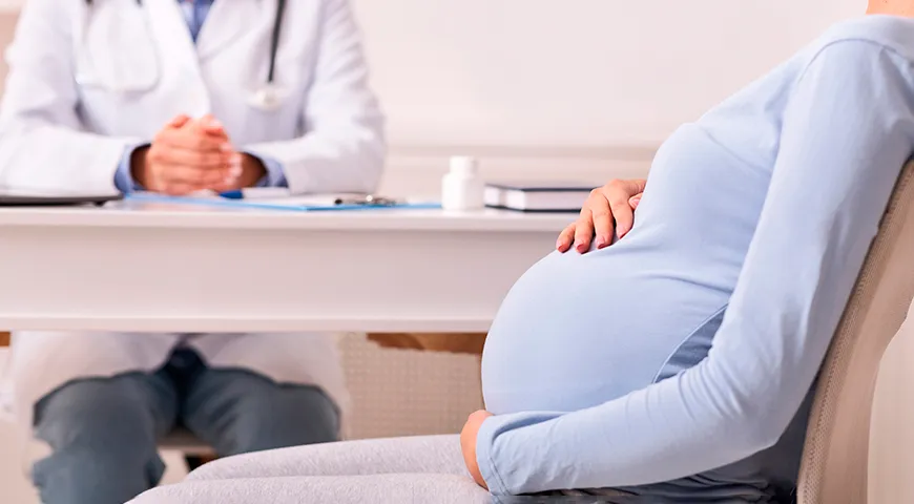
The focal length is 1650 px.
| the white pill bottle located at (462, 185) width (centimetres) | 5.2 |
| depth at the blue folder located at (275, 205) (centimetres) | 195.5 |
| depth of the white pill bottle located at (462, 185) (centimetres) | 198.2 |
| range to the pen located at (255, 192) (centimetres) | 215.3 |
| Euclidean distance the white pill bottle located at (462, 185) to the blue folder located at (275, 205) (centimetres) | 22.5 |
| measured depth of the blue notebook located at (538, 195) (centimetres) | 194.6 |
